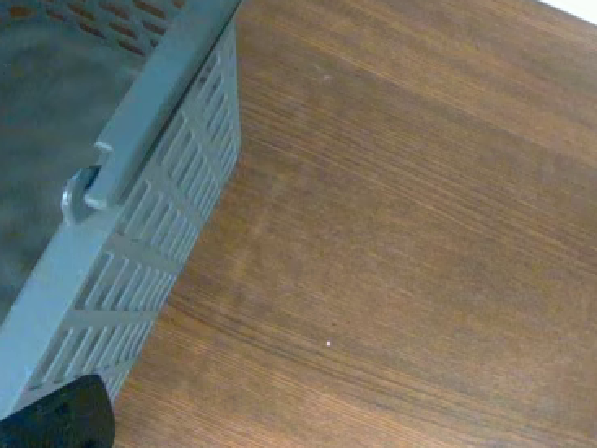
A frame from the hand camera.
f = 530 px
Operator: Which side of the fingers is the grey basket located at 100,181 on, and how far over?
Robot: left 10.0 cm
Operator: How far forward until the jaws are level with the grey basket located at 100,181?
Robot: 10.5 cm
